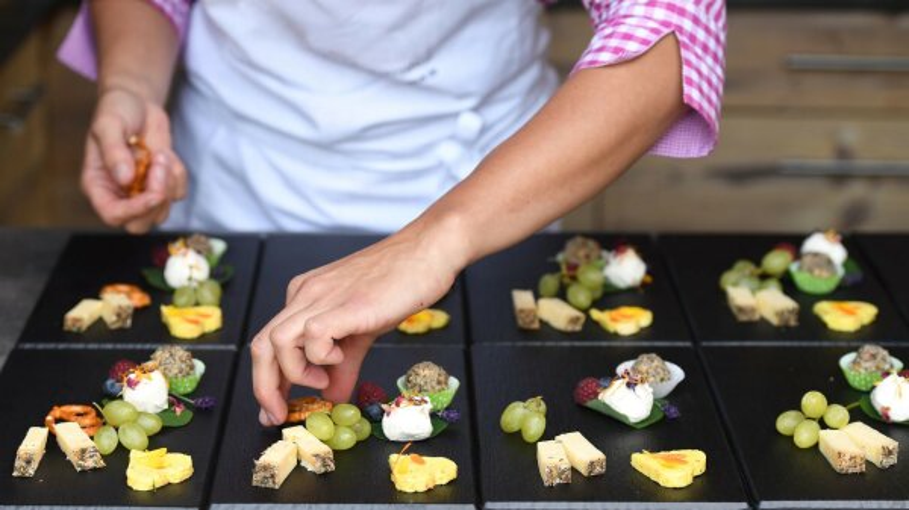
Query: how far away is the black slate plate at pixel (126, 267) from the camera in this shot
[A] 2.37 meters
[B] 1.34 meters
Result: [A]
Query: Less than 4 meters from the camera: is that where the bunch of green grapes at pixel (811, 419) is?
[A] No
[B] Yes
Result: [B]
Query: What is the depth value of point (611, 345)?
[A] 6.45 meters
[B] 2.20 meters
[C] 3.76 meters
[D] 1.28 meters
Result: [B]
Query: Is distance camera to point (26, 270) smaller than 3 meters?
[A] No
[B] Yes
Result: [B]
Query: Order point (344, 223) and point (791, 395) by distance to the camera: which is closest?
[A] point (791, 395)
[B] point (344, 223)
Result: [A]
